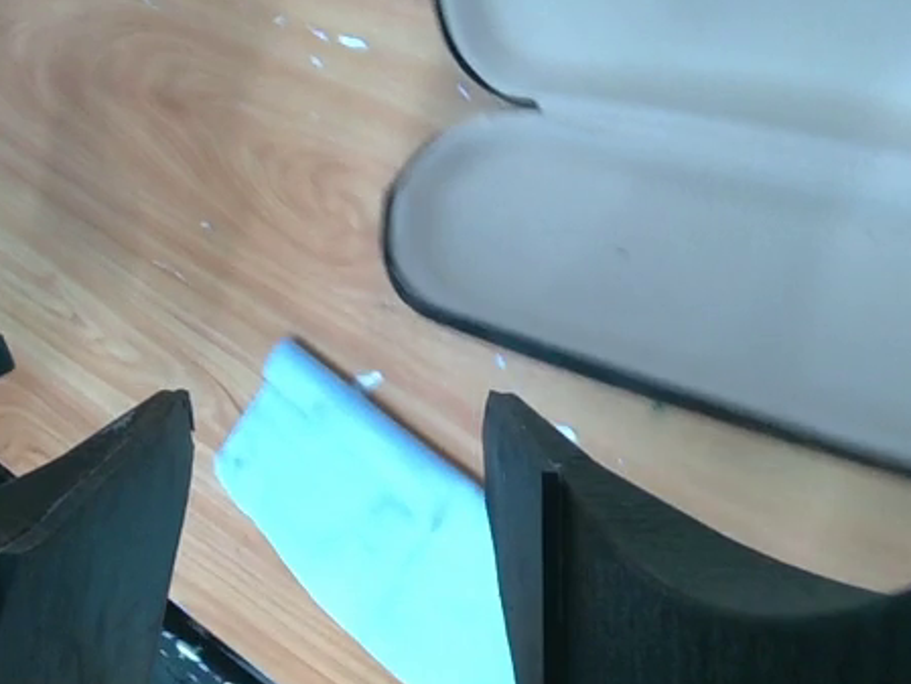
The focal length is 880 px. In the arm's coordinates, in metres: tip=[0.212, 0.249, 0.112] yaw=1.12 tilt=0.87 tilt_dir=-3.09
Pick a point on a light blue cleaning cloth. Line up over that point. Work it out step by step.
Light blue cleaning cloth: pixel (368, 512)
Spot straight below the gripper: (532, 329)
Error right in the image ~ -0.051 m
Error up in the image ~ -0.062 m
Image right, in the arm's axes = (cos(yaw), sin(yaw)) = (cos(1.12), sin(1.12)) = (0.436, 0.900)
Image up, in the arm's axes = (-sin(yaw), cos(yaw)) = (-0.900, 0.436)
Move = error right * image right + error up * image up = -0.051 * (0.436, 0.900) + (-0.062) * (-0.900, 0.436) = (0.034, -0.073) m
Goal = tip + move = (0.212, 0.249) + (0.034, -0.073) = (0.246, 0.176) m
Length of the move = sqrt(0.034**2 + (-0.073)**2) = 0.081 m
Lined up to begin with (within 0.02 m)? 0.081 >= 0.02, so no
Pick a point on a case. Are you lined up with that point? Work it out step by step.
Case: pixel (853, 76)
Spot straight below the gripper: (532, 329)
Error right in the image ~ 0.073 m
Error up in the image ~ 0.063 m
Image right, in the arm's axes = (cos(yaw), sin(yaw)) = (cos(1.12), sin(1.12)) = (0.436, 0.900)
Image up, in the arm's axes = (-sin(yaw), cos(yaw)) = (-0.900, 0.436)
Move = error right * image right + error up * image up = 0.073 * (0.436, 0.900) + 0.063 * (-0.900, 0.436) = (-0.025, 0.093) m
Goal = tip + move = (0.212, 0.249) + (-0.025, 0.093) = (0.187, 0.342) m
Length of the move = sqrt((-0.025)**2 + 0.093**2) = 0.096 m
Lined up (within 0.02 m)? 0.096 >= 0.02, so no
